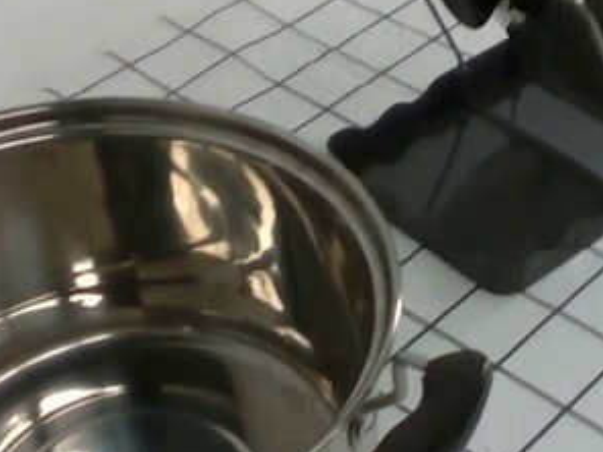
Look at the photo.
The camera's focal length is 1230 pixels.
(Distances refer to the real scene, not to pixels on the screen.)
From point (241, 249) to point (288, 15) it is 34 cm.
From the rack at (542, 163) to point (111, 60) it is 28 cm.
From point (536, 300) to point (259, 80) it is 25 cm.
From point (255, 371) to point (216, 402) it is 2 cm.
